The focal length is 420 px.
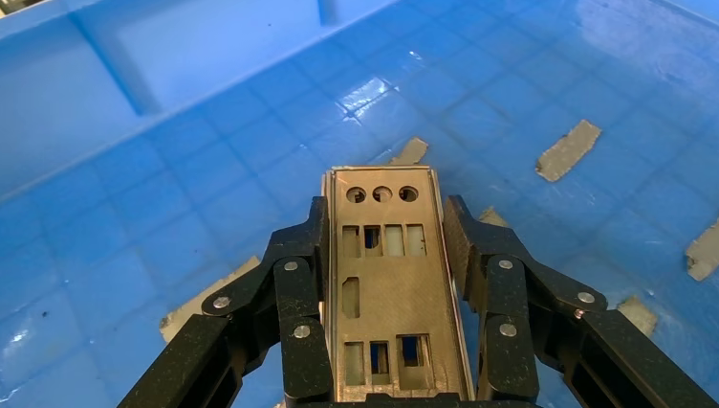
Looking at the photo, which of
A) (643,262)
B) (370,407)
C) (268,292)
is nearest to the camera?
(370,407)

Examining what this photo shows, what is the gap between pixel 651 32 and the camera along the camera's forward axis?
25.1cm

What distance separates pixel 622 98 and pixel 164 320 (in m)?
0.25

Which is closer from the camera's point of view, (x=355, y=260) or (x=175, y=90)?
(x=355, y=260)

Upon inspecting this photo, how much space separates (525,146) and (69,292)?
22.2cm

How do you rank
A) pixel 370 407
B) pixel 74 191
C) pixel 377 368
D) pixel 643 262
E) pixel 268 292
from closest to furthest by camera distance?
pixel 370 407 < pixel 268 292 < pixel 377 368 < pixel 643 262 < pixel 74 191

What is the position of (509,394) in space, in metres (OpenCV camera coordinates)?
(0.028, 0.036, 0.079)

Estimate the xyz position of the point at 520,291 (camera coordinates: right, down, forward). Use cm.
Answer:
(4.1, 2.2, 10.5)

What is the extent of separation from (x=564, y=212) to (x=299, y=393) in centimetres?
15.3

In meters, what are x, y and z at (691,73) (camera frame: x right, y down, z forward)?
(0.186, -0.073, 0.230)

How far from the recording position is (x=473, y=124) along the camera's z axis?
0.22 meters

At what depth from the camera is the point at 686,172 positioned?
0.20 meters

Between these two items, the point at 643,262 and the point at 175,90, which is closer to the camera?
the point at 643,262

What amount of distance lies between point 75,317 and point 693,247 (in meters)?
0.26

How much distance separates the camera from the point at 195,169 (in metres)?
0.21

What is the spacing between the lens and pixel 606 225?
0.18 meters

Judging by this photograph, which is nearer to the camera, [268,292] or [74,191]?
[268,292]

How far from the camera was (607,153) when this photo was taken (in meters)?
0.20

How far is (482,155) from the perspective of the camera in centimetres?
20.8

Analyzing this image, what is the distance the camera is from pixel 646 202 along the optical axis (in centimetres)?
18.8

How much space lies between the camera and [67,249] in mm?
190

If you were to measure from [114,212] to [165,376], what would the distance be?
5.69 inches
